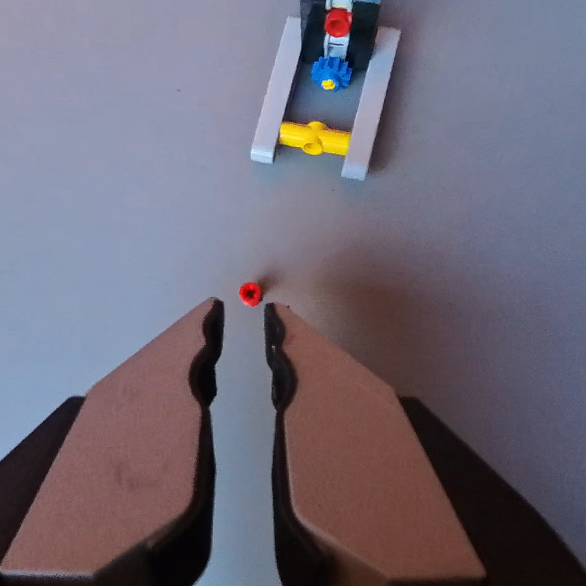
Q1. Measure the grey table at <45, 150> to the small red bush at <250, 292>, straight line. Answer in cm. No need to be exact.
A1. About 10 cm, straight-line.

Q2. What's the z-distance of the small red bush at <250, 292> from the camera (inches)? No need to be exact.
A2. Roughly 7 in.

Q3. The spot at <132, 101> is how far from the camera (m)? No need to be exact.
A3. I'd estimate 0.19 m.

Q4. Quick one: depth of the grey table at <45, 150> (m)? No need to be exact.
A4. Around 0.18 m.

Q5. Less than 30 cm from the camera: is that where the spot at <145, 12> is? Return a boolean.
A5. true

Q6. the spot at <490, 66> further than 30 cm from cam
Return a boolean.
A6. false

